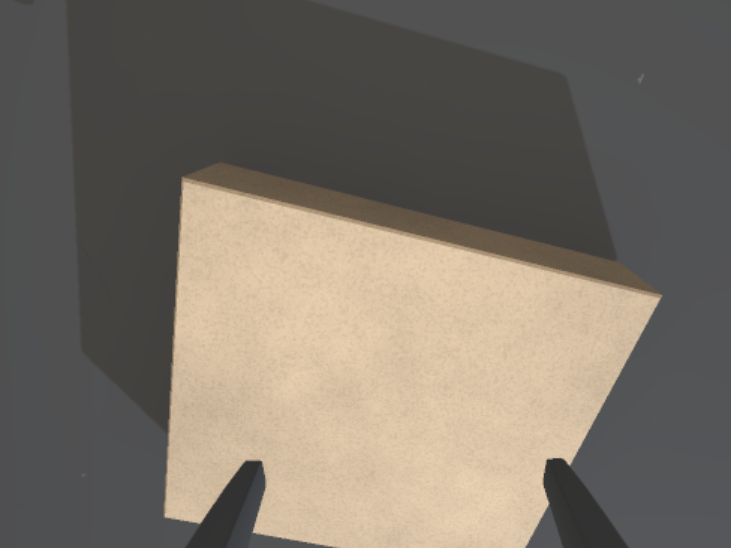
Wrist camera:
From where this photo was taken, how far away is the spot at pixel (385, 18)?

12.8 cm

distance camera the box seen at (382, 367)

13.4 cm

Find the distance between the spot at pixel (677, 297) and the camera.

15.0 cm

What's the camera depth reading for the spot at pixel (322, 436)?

14.5 cm

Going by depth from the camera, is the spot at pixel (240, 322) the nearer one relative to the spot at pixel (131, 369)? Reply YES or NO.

YES

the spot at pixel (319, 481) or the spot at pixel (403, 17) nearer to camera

The spot at pixel (403, 17)

